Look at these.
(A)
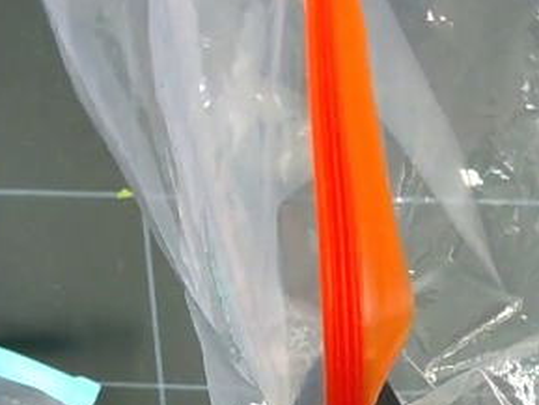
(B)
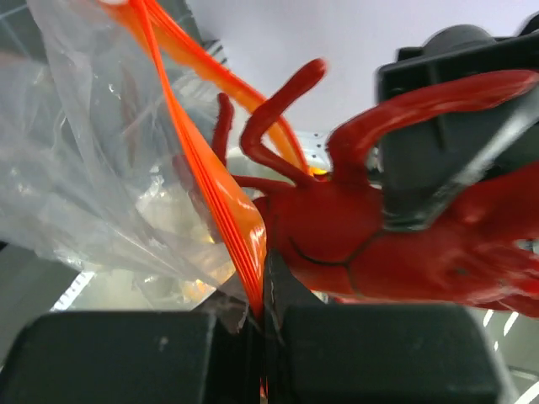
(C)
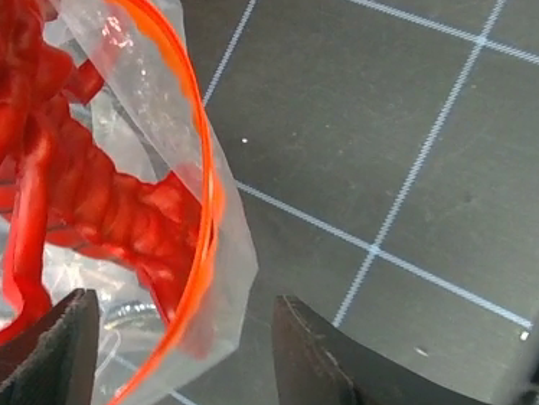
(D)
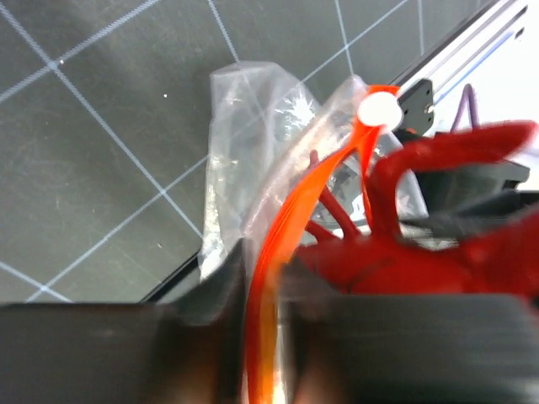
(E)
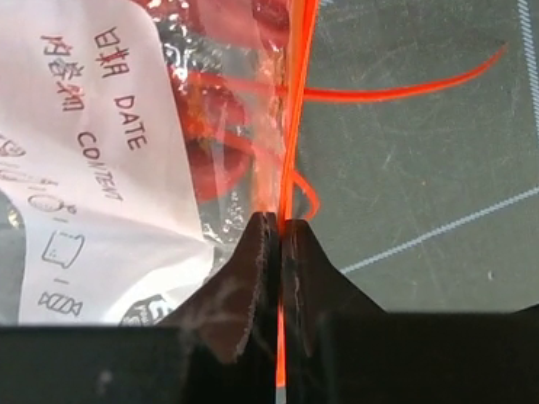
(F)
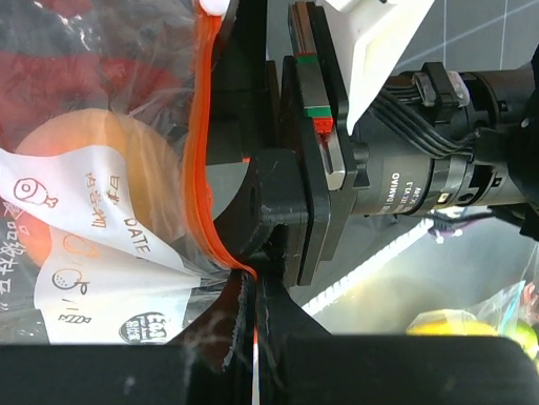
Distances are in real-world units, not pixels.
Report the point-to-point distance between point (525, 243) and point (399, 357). Approximately 0.792 m
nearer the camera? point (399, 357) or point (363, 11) Point (399, 357)
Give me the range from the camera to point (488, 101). Approximately 0.157 m
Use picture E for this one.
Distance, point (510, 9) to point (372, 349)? Approximately 0.167 m
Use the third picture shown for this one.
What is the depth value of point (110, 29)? Approximately 0.161 m
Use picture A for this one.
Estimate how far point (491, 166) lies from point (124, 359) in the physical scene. Approximately 0.222 m
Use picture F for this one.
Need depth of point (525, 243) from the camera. Approximately 0.700 m
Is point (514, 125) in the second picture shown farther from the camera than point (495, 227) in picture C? No
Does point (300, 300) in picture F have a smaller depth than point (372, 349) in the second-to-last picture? No
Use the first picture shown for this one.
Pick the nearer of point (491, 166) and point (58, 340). Point (491, 166)
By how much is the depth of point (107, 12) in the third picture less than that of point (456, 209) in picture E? 0.060 m
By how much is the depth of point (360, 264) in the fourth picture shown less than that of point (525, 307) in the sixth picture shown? 0.606 m
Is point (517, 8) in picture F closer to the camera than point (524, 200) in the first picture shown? No
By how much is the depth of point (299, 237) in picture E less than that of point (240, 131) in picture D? 0.162 m
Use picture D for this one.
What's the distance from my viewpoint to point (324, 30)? Approximately 0.279 m
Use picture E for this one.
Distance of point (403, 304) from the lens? Approximately 0.251 m
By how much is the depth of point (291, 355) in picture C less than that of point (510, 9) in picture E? 0.057 m
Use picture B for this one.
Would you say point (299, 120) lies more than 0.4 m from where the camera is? Yes
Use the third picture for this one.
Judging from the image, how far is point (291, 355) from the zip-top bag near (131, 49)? Approximately 0.102 m
